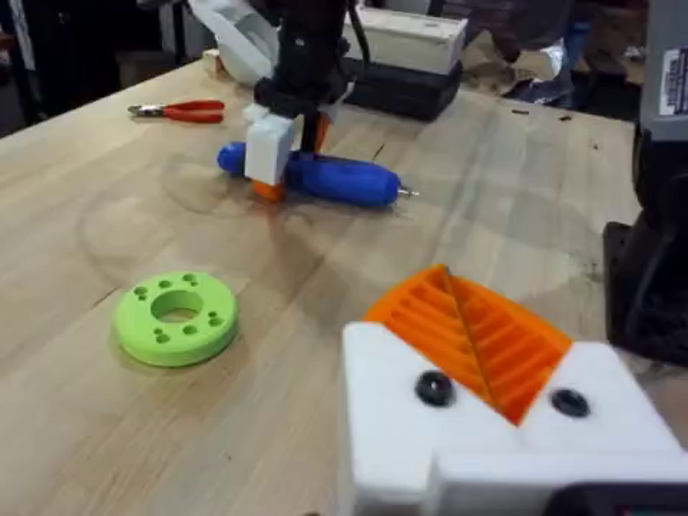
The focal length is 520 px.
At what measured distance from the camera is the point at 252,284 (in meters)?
0.44

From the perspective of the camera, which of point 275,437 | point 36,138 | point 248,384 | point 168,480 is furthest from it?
point 36,138

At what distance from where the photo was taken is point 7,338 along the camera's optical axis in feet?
1.20

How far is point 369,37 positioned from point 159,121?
343mm

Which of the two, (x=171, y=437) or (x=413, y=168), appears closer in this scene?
(x=171, y=437)

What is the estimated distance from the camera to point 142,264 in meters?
0.45

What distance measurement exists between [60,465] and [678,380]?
1.409 feet

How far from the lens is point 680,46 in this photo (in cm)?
36.4

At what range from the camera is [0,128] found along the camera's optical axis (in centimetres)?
263.1

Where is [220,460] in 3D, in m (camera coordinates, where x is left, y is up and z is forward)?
(0.074, -0.121, 0.306)

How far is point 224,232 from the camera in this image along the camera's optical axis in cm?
50.3

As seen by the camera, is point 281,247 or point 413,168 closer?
point 281,247

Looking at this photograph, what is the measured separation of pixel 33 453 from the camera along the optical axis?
296 millimetres

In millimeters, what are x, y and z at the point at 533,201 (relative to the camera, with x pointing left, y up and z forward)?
(-221, 66, 622)

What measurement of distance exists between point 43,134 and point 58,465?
501mm

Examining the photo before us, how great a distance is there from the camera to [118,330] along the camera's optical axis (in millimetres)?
361

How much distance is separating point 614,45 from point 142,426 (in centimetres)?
180.4

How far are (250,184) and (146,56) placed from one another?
1.97 metres

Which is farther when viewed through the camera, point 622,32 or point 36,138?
point 622,32

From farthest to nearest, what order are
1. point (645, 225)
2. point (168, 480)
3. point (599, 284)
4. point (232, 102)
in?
point (232, 102), point (599, 284), point (645, 225), point (168, 480)

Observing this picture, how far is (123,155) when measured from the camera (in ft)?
2.03

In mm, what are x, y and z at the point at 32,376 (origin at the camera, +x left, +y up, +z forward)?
(210, -80, 340)

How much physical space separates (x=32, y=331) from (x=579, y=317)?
438mm
